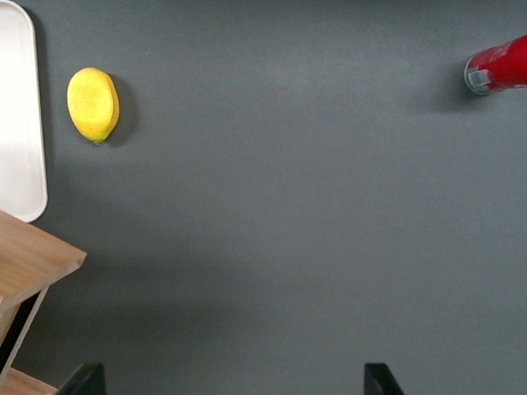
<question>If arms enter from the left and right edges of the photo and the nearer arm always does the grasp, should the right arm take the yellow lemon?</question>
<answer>no</answer>
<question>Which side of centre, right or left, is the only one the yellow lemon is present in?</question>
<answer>left</answer>
